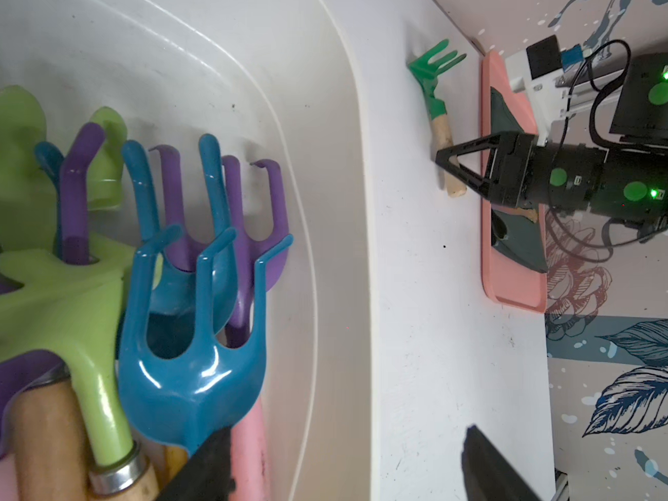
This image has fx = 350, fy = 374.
<question>For alignment with the gripper, which side of the frame should the white tub at <193, 38> be shifted toward?</question>
<answer>Right.</answer>
<question>In the picture, would the wooden handle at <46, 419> be moved right or left to get to the white tub at <193, 38>?</question>
<answer>Right.</answer>
<question>Which direction in the image, down or up, should the white tub at <193, 38> be moved toward the wooden handle?</question>
<answer>Down.</answer>
<question>Does the gripper overshoot the white tub at <193, 38> with its fingertips when it advances 350 mm in its pointing direction? Answer yes or no.</question>
<answer>Yes.</answer>
<question>What depth direction, closer to the camera or farther from it, takes the wooden handle to the white tub at <193, 38>?</question>
<answer>Farther.</answer>
